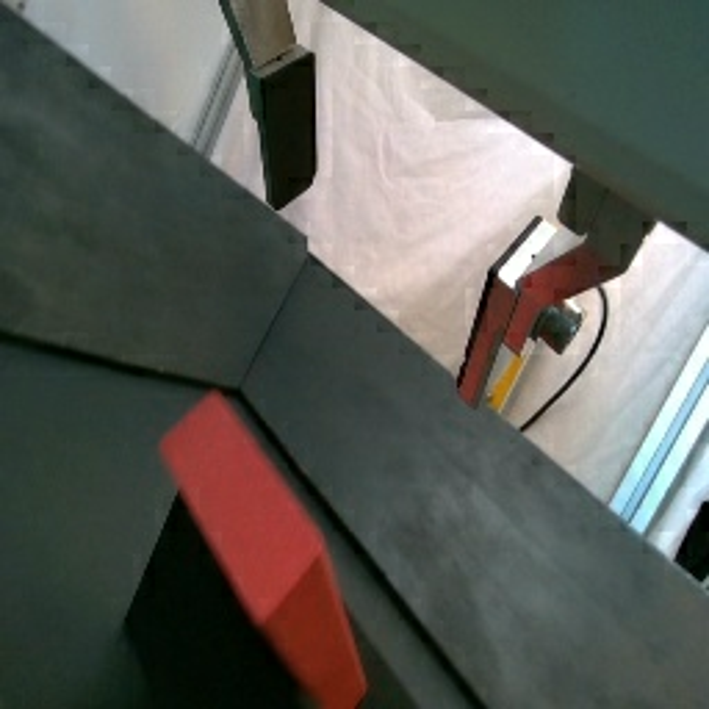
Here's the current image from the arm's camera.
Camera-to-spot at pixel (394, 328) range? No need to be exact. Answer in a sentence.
It's 0.56 m away.
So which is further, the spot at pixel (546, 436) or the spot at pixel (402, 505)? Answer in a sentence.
The spot at pixel (546, 436) is more distant.
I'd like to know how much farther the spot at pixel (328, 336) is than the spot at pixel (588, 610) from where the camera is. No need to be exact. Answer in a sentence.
I'd say 0.19 m.
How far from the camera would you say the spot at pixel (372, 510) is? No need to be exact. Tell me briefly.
Estimated at 0.42 m.
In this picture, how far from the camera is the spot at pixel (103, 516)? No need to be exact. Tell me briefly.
0.26 m.
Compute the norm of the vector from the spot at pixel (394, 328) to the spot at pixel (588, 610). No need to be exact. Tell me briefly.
Just about 0.31 m.
